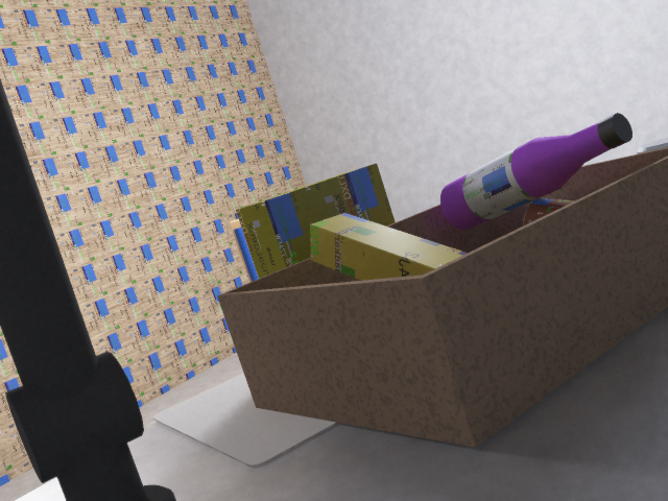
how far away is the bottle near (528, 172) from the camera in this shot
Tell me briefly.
From the lens, the bottle near (528, 172) is about 0.743m away.
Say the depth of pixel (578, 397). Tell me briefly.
In camera coordinates, pixel (578, 397) has a depth of 0.506m.
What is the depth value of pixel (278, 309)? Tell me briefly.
Judging by eye, pixel (278, 309) is 0.621m from the camera.
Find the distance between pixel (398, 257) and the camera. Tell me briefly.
Pixel (398, 257) is at a depth of 0.620m.
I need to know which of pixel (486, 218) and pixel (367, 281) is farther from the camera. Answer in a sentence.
Given pixel (486, 218) and pixel (367, 281), the farther one from the lens is pixel (486, 218).
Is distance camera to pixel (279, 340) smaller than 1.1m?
yes
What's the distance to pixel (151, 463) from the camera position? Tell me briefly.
In camera coordinates, pixel (151, 463) has a depth of 0.658m.
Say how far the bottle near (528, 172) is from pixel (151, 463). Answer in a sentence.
A string stretched from the bottle near (528, 172) to pixel (151, 463) would measure 0.470m.
